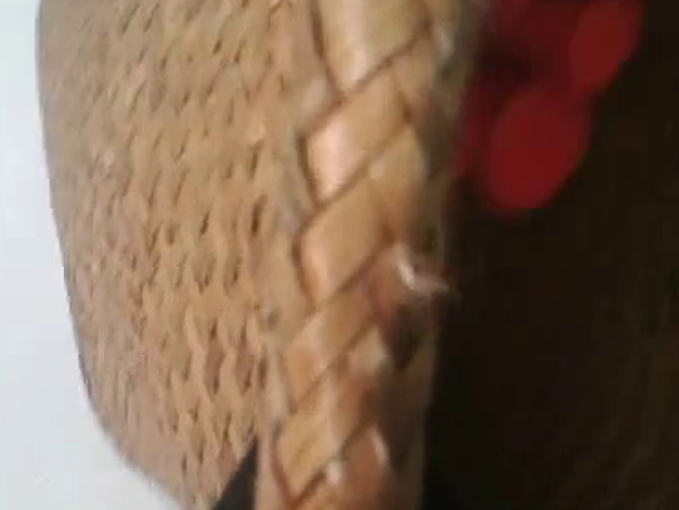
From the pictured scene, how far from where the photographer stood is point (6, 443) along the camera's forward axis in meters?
0.40

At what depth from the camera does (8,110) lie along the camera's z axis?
1.700 feet

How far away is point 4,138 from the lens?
50.5 centimetres

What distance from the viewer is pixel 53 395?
1.383 feet

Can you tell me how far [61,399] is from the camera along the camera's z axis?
422 mm

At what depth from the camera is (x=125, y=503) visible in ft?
1.32

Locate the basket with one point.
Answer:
(198, 225)

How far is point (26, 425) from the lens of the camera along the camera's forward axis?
410 millimetres
